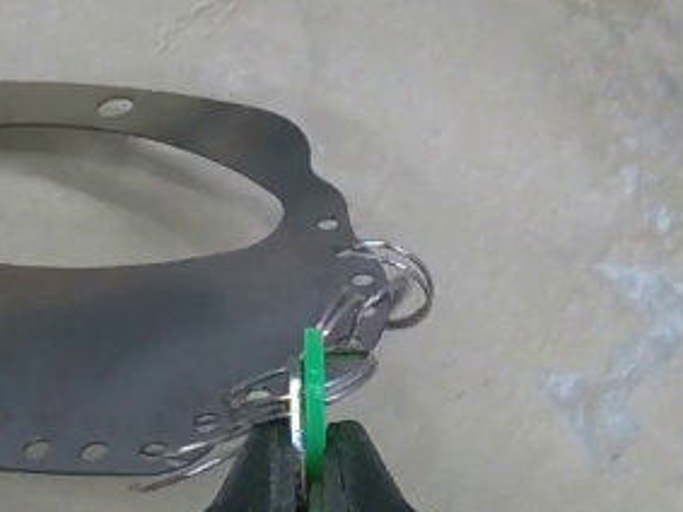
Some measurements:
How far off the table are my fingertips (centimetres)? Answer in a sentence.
The fingertips are 12.9 centimetres off the table.
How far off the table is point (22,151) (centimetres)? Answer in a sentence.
Point (22,151) is 0.0 centimetres above the table.
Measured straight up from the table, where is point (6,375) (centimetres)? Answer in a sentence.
Point (6,375) is 7.0 centimetres above the table.
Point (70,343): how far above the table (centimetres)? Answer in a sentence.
Relative to the table, the height of point (70,343) is 6.6 centimetres.
